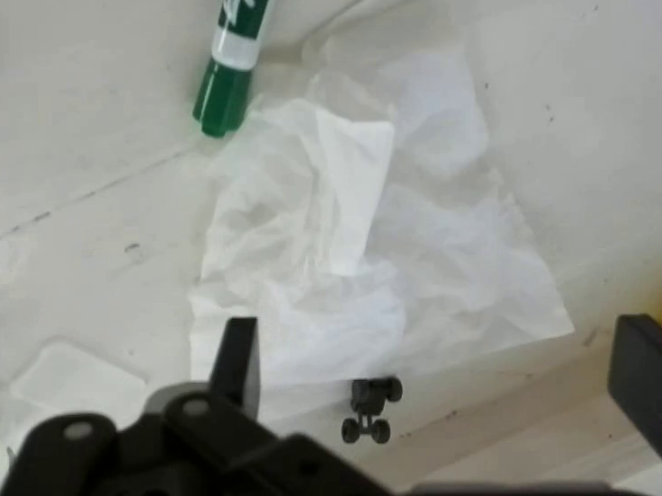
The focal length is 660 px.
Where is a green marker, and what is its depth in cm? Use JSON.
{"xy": [244, 24], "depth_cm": 22.6}
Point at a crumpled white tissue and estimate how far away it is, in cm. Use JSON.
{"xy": [356, 221], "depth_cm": 29.3}
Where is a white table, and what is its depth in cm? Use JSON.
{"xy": [77, 41], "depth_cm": 23.1}
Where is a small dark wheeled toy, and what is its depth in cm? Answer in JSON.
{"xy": [371, 410], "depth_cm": 35.4}
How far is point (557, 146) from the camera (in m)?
0.307
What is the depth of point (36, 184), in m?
0.255
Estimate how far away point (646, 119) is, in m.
0.310
